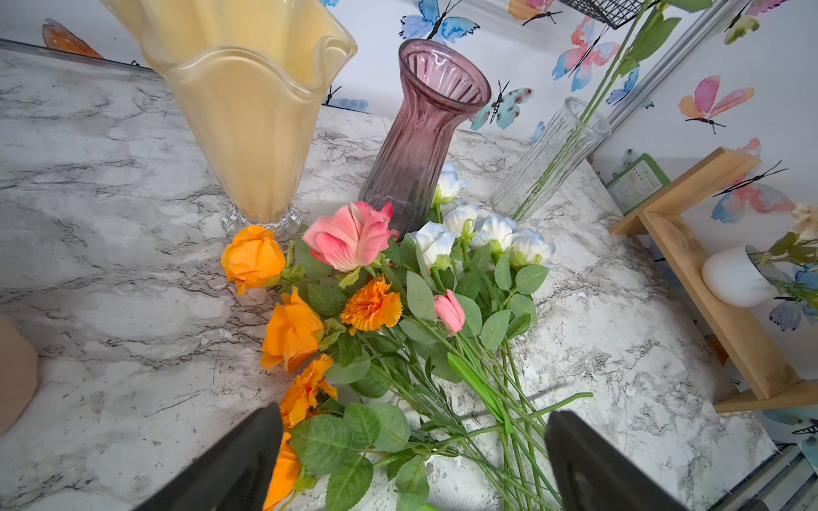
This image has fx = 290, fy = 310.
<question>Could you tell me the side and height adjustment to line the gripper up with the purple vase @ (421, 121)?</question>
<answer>0.4in to the right, 2.9in up</answer>
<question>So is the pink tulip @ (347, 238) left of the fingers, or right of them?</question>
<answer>left</answer>
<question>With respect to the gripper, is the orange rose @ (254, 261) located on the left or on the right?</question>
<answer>left</answer>
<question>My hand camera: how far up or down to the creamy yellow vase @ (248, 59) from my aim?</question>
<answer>4.3in up</answer>
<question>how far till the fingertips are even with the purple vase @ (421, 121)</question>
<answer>10.0in</answer>
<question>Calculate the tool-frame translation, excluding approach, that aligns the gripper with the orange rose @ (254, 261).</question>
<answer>6.4in to the left, 1.8in down</answer>
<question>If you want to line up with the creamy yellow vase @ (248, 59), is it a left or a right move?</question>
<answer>left</answer>
